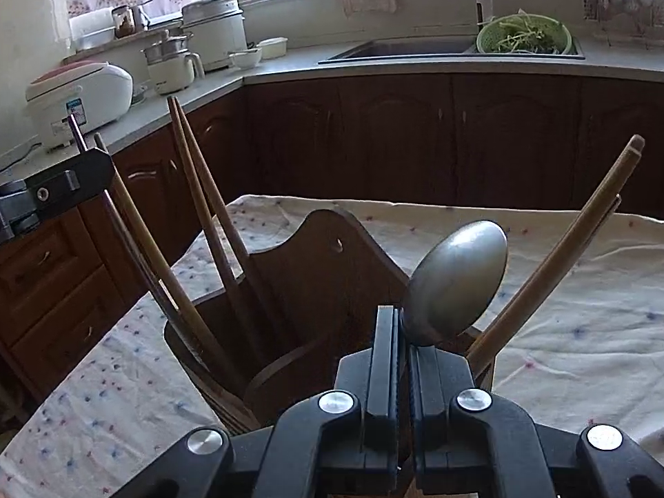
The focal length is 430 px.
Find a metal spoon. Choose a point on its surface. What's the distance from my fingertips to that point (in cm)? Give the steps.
Where the fingertips would meet: pixel (399, 325), depth ≈ 12.9 cm
Metal spoon: pixel (454, 283), depth ≈ 9.8 cm
Forward = object depth − fingertip depth = 9.8 − 12.9 = -3.1 cm
Right of the fingertips ≈ 1.3 cm
Down from the fingertips ≈ -1.9 cm
Straight-line distance = √(forward² + right² + down²) = √((-3.1)² + 1.3² + (-1.9)²) = 3.9 cm
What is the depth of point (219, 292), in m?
0.21
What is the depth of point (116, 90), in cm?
102.6
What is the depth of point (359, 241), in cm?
17.0
